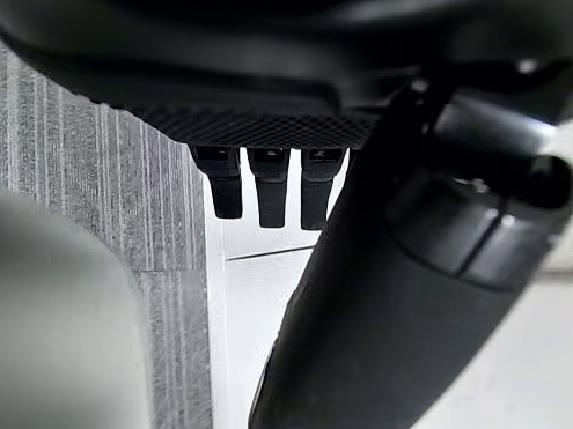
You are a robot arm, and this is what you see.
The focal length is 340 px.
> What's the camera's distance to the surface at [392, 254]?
approx. 4.4 centimeters
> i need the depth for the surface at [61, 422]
approx. 14.1 centimeters
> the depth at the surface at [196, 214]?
approx. 64.3 centimeters
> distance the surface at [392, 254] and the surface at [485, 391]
approx. 19.7 centimeters
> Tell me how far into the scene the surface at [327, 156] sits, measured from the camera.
approx. 11.2 centimeters
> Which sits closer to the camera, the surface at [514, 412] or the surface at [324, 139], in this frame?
the surface at [324, 139]
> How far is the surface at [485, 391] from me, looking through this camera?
approx. 18.6 centimeters
